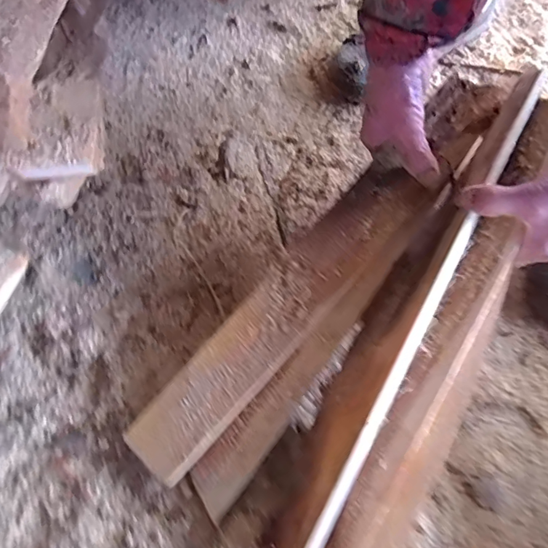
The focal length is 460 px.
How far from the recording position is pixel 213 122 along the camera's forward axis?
570 mm

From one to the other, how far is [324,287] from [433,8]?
0.799 feet

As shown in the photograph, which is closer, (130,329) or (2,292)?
(2,292)

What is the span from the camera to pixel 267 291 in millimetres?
426

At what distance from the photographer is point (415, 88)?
399mm

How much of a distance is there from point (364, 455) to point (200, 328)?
211 millimetres

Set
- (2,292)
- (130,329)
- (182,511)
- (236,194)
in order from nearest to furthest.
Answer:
(2,292)
(182,511)
(130,329)
(236,194)

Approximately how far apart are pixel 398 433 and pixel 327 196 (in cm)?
27.9

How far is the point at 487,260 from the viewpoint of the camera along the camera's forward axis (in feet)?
1.242

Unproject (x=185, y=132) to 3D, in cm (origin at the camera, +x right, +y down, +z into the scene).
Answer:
(-11.0, -17.5, 56.4)

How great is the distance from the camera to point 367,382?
0.375 m

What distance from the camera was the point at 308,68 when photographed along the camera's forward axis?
602 mm

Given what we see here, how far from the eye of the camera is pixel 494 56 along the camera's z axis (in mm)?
620

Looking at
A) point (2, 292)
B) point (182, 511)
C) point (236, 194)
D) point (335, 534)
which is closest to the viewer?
point (2, 292)

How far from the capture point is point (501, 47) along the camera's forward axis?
0.630m

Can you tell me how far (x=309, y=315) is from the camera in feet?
1.356

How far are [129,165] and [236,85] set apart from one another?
0.574ft

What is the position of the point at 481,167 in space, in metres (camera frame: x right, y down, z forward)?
(0.172, -0.088, 0.380)

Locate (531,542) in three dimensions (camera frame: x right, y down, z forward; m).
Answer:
(0.239, 0.249, 0.423)

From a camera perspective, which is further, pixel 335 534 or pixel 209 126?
pixel 209 126

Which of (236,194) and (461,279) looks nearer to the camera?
(461,279)

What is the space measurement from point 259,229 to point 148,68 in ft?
0.890

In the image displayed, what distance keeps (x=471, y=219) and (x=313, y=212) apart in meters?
0.198
